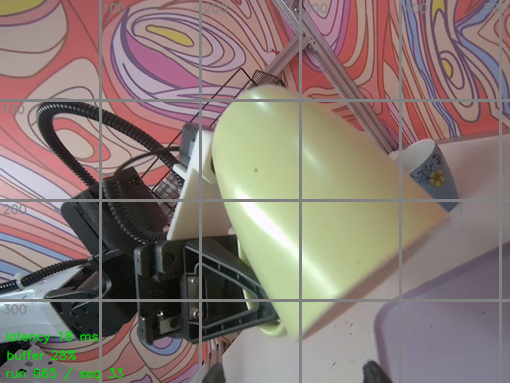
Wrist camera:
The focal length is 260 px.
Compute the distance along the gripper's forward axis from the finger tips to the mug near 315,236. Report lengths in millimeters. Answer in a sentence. The fingertips would come level with the mug near 315,236 after a forward move of 21 mm.
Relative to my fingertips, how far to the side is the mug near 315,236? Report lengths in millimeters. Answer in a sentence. Relative to the jaws, the side-to-side position of the mug near 315,236 is 11 mm right.
